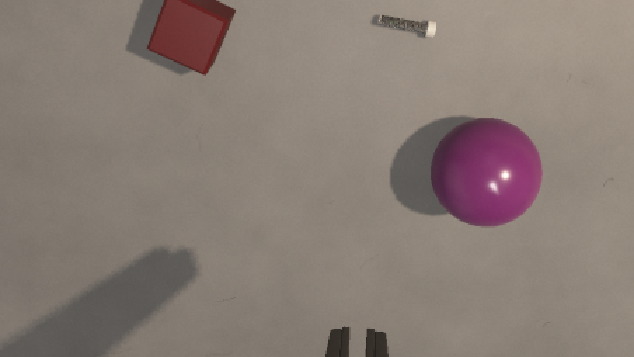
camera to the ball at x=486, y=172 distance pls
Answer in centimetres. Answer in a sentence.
The ball at x=486, y=172 sits about 20.8 cm away.
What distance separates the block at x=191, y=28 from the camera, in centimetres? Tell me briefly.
Approximately 20.5 cm.
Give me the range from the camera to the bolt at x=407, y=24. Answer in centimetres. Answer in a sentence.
It's 22.0 cm away.
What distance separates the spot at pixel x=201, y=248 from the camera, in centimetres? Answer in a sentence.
I'd say 27.0 cm.
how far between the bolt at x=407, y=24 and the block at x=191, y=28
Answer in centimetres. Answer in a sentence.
It's about 7.9 cm.
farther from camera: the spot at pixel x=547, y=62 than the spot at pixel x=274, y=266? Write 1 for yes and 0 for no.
0
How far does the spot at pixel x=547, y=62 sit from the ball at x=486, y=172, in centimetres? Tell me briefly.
Roughly 5.9 cm in a straight line.
